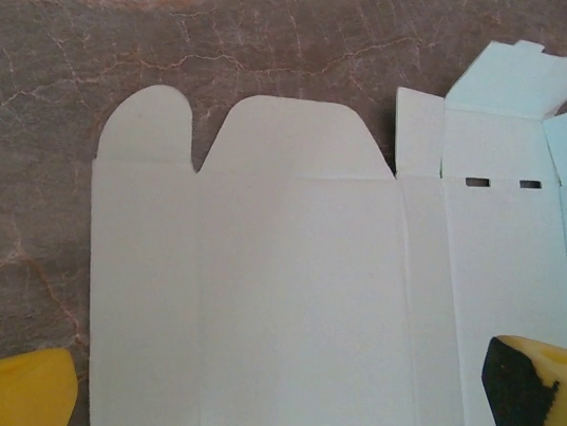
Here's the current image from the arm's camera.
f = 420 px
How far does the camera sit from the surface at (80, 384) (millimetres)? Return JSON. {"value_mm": 147}
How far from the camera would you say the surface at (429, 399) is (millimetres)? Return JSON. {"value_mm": 213}
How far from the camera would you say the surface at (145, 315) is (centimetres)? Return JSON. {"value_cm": 15.9}
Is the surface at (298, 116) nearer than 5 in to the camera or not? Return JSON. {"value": false}
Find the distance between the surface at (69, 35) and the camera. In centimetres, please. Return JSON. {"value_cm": 15.9}
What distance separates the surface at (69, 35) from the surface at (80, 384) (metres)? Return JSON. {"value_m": 0.132}
